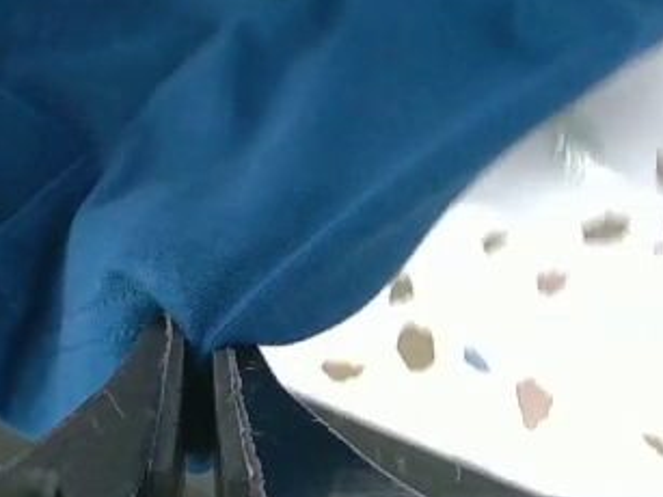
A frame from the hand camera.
Question: is the camera less than 70 centimetres away from the spot at [391, 359]
Answer: Yes

Question: Estimate the distance that separates the spot at [648, 236] and the spot at [115, 72].
Answer: Around 16 centimetres

Question: Which is further off, the spot at [648, 236] or the spot at [80, 197]?
Answer: The spot at [648, 236]

Question: Tell me whether the spot at [631, 215] is closer to the camera than the spot at [279, 253].
Answer: No

Question: Depth to the spot at [335, 444], please.
Answer: Around 9 centimetres

Question: So how far away from us is the spot at [115, 72] in this picture?
Answer: Around 22 centimetres

